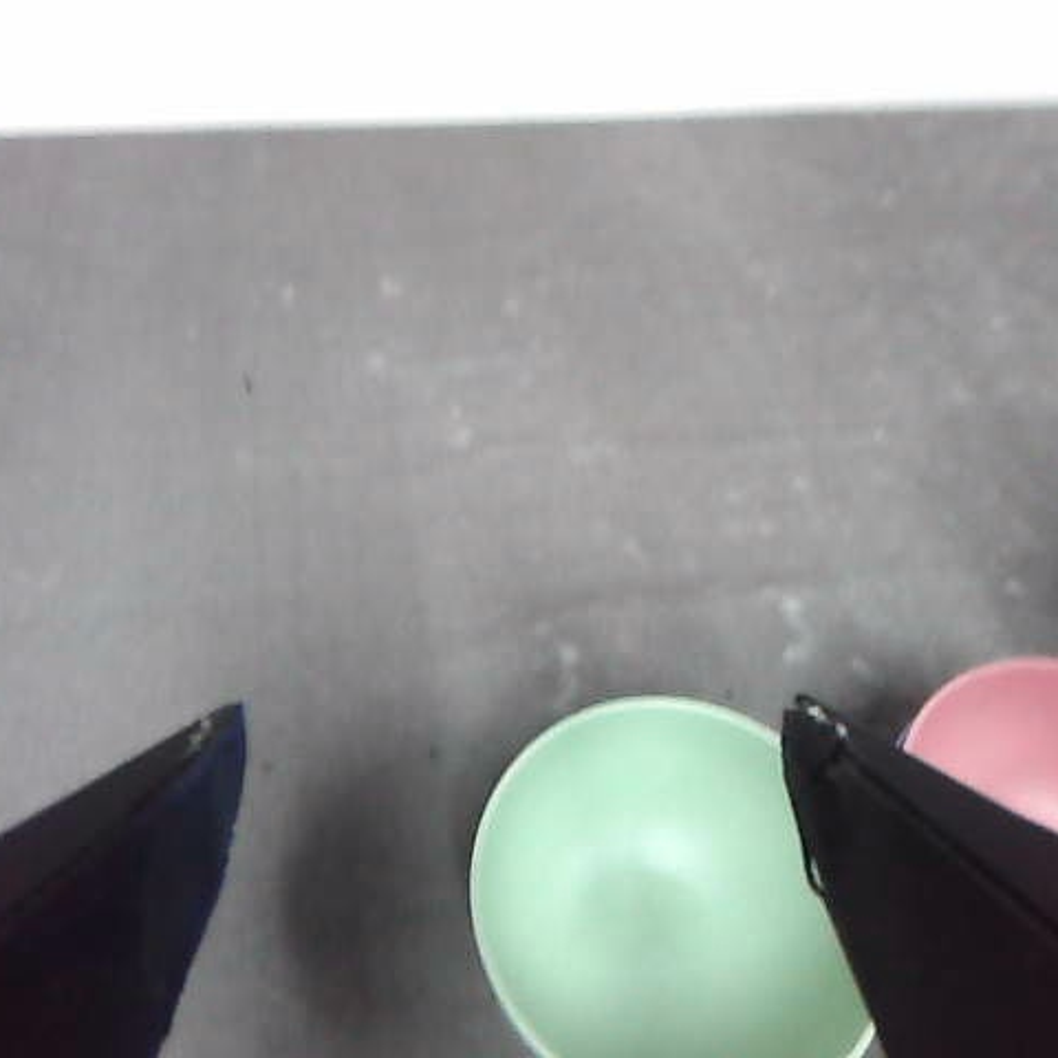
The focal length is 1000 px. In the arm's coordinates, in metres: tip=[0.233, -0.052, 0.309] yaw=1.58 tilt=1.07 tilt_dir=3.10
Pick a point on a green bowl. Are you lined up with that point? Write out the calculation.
Green bowl: at (655, 880)
Going straight down, the gripper lands: below the picture
Gap right in the picture ~ 0.081 m
Gap up in the picture ~ 0.097 m
Picture right, in the arm's axes = (cos(yaw), sin(yaw)) = (cos(1.58), sin(1.58)) = (-0.009, 1.000)
Picture up, in the arm's axes = (-sin(yaw), cos(yaw)) = (-1.000, -0.009)
Move = gap right * picture right + gap up * picture up = 0.081 * (-0.009, 1.000) + 0.097 * (-1.000, -0.009) = (-0.098, 0.080) m
Goal = tip + move = (0.233, -0.052) + (-0.098, 0.080) = (0.135, 0.028) m
Distance to move = sqrt((-0.098)**2 + 0.080**2) = 0.127 m
Lined up (within 0.02 m)? 0.127 >= 0.02, so no
